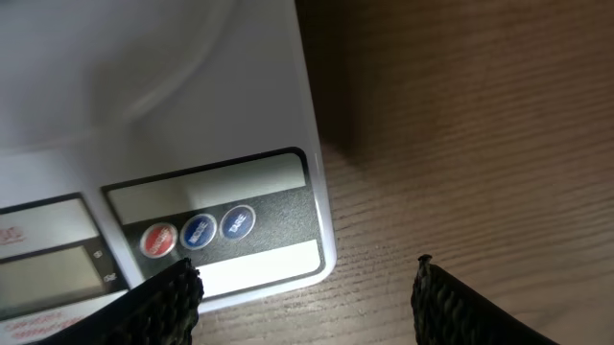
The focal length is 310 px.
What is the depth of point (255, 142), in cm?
10.3
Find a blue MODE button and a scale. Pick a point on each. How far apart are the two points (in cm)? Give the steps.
Blue MODE button: at (237, 223), depth ~ 11.3 cm
Scale: at (163, 171), depth ~ 10.1 cm
Difference across the image ~ 2.9 cm
Depth difference = 11.3 - 10.1 = 1.2 cm
Straight-line distance = sqrt(difference across the image**2 + depth difference**2) = sqrt(2.9**2 + 1.2**2) = 3.1 cm
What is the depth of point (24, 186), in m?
0.096
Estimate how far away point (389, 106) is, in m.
0.129
